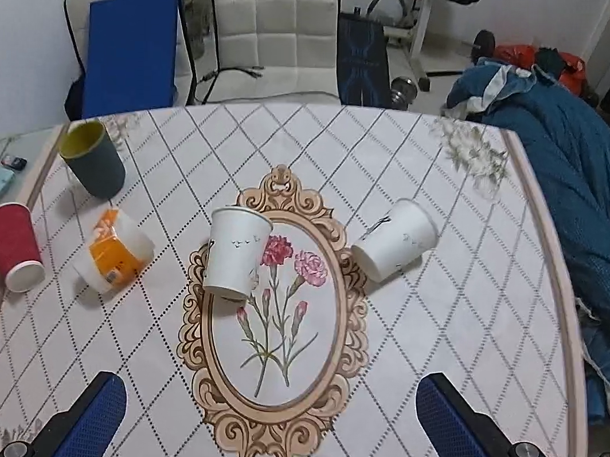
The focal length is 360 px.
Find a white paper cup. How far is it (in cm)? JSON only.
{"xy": [401, 235], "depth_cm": 36.6}
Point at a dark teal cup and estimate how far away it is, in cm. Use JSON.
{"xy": [76, 145], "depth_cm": 41.4}
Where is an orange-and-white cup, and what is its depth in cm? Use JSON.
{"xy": [117, 251], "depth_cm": 36.9}
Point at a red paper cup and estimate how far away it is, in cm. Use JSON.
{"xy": [12, 248], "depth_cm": 37.7}
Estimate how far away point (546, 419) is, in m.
0.322
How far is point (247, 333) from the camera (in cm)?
39.0
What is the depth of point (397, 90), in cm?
146.5
